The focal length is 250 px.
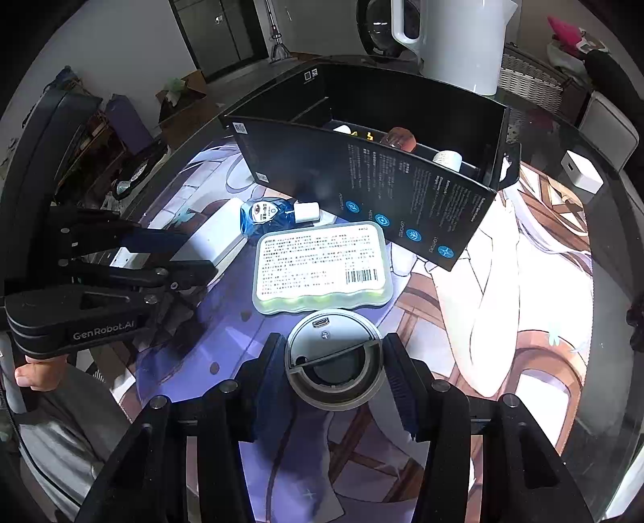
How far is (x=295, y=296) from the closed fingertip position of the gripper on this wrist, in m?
0.04

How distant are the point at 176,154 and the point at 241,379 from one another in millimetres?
343

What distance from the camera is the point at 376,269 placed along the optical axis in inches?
5.28

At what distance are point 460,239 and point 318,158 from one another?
3.55 inches

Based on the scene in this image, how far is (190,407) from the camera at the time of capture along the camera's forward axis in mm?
66

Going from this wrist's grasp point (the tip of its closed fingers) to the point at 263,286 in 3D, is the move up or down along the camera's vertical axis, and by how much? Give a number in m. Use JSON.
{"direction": "up", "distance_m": 0.032}

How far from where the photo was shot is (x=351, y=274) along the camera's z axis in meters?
0.13

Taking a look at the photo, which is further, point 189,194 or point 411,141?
point 189,194

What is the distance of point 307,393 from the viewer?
0.350 feet

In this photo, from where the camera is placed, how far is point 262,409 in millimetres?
73

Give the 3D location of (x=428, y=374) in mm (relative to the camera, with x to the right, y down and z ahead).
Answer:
(36, 36, 84)

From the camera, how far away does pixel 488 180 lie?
0.10 m

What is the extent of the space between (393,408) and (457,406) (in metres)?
0.06

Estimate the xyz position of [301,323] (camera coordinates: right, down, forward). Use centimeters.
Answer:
(-1.6, 2.2, 12.3)

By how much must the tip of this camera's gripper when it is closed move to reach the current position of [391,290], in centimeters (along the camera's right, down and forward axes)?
(3.1, -3.0, 0.6)

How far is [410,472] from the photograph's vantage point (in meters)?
0.10

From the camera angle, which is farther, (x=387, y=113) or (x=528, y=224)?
(x=387, y=113)

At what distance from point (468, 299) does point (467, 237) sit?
1.80 inches

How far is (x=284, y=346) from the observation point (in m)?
0.12

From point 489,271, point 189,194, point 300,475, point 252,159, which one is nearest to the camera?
point 300,475

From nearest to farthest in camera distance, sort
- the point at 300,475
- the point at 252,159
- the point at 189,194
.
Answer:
the point at 300,475
the point at 252,159
the point at 189,194

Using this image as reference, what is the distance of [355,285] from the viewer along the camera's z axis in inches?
5.18

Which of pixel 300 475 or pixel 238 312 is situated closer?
pixel 300 475

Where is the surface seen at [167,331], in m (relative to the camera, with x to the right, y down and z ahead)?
(-0.125, 0.040, 0.152)

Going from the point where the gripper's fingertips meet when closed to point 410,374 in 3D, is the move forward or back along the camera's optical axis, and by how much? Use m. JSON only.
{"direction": "back", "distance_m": 0.045}

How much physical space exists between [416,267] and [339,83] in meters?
0.19

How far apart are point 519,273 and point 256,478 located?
0.22m
